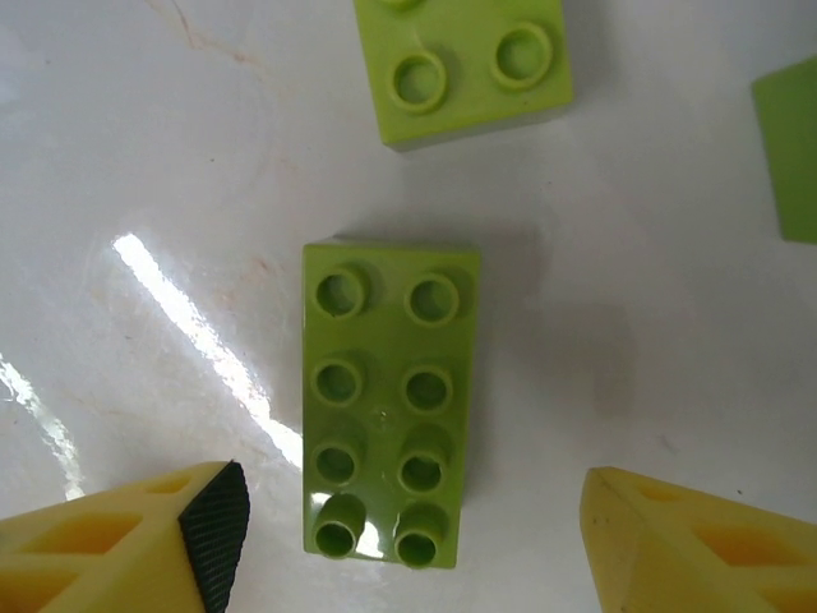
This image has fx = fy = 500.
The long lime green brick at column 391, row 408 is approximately 1.2 in in width.
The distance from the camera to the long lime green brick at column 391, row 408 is 3.7 in.
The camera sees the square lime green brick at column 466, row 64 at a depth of 3.1 in.
